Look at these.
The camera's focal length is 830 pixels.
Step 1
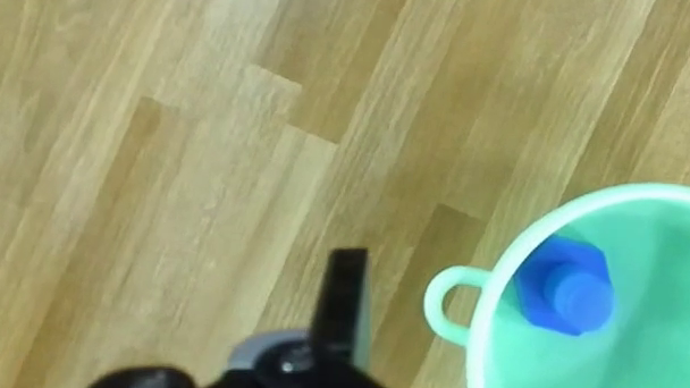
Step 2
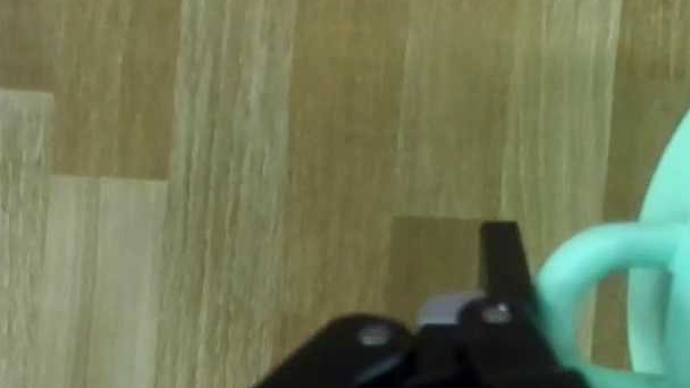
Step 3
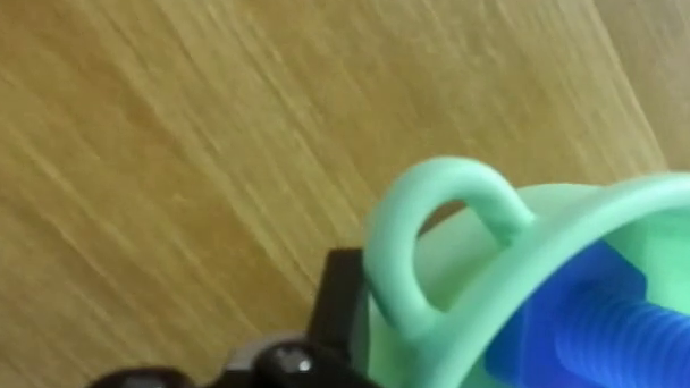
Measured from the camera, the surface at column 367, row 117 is 0.19 m away.
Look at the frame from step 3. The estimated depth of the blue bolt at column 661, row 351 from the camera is 0.18 m.
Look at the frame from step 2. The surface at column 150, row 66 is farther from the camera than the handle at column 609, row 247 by 0.07 m.
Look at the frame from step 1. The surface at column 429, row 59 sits 0.40 m from the camera.
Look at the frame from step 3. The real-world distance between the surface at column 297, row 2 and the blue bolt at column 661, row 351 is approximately 0.11 m.
